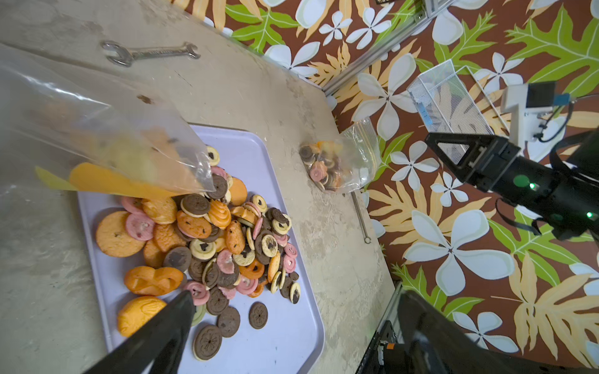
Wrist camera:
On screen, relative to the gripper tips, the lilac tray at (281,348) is lower.
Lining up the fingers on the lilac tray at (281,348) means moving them 0.9 inches left and 9.9 inches down.
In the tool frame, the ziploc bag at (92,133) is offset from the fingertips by 5.5 inches left, 2.1 inches up and 3.2 inches forward.
